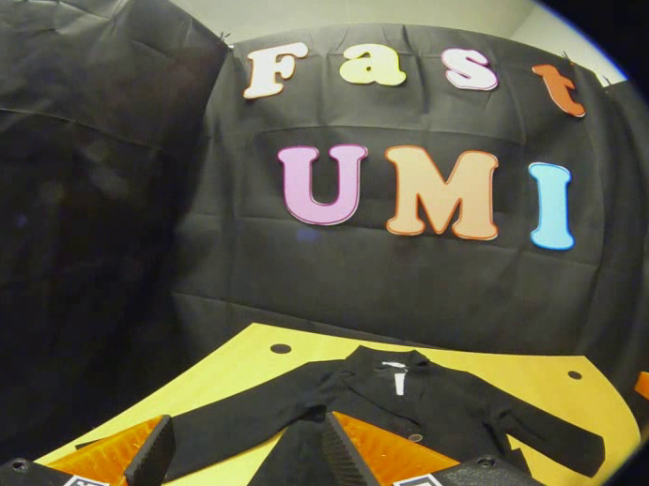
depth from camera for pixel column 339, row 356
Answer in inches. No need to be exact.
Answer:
25 inches
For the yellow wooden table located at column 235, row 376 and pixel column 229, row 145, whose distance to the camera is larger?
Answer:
Pixel column 229, row 145
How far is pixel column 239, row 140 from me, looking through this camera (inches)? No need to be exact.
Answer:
40 inches
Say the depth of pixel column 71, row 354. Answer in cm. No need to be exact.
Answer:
45 centimetres
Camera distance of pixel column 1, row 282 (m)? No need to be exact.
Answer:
0.28 metres
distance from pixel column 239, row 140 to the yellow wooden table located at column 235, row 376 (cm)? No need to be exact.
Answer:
92 centimetres
